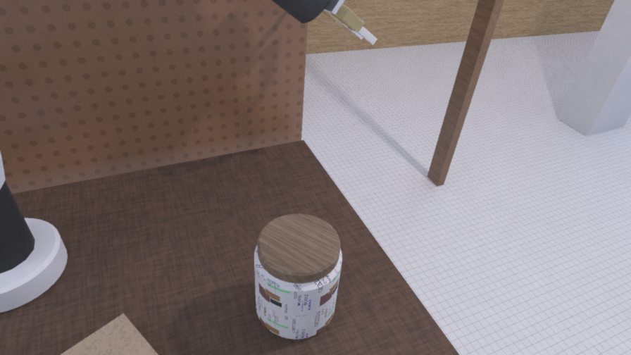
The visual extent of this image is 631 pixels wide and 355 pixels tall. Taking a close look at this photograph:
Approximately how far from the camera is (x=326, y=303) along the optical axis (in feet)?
1.363

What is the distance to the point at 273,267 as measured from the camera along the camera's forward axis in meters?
0.380

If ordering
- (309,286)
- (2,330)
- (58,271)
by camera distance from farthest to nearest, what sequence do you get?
(58,271), (2,330), (309,286)

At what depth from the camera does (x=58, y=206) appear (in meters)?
0.569

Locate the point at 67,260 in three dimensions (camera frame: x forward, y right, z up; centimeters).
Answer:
(50.0, -29.5, -9.9)

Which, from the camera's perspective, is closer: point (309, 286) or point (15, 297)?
point (309, 286)

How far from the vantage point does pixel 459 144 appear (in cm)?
196.9

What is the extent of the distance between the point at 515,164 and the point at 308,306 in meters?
1.730

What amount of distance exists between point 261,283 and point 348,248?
0.171 m

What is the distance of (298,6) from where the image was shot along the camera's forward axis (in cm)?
52.3

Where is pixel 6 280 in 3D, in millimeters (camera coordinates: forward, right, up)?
(432, -317, -106)

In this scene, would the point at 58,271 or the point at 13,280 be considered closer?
the point at 13,280

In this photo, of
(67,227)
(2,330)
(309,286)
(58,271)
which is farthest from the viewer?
(67,227)

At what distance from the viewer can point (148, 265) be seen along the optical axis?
50.1 centimetres

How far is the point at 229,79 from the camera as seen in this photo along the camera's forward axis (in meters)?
0.651

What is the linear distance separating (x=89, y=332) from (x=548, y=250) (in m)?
1.473

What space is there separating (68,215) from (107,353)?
24.5 centimetres

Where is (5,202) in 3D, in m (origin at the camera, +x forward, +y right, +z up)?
(0.416, -0.308, -0.025)

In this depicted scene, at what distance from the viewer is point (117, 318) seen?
16.42 inches

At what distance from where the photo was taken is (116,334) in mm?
404

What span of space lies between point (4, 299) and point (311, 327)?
1.034ft

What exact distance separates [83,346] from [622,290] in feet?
5.076
